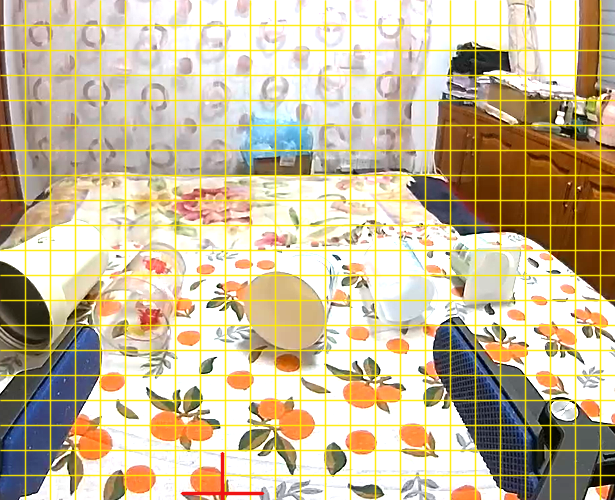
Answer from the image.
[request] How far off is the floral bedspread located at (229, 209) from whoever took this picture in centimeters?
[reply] About 129.6 cm.
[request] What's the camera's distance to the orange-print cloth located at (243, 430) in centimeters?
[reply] About 26.5 cm.
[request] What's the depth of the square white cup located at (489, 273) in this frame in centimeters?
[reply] About 39.7 cm.
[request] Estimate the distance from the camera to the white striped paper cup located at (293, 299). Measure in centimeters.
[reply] About 32.4 cm.
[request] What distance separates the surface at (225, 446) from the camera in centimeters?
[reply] About 25.1 cm.
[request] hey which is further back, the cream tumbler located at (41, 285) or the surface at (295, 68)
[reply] The surface at (295, 68).
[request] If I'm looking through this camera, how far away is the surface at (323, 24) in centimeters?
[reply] About 197.4 cm.
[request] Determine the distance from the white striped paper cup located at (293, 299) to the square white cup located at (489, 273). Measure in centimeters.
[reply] About 21.0 cm.
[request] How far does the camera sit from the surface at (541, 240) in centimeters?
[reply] About 157.4 cm.
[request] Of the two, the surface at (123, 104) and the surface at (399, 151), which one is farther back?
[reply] The surface at (399, 151).
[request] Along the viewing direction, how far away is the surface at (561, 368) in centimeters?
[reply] About 31.5 cm.
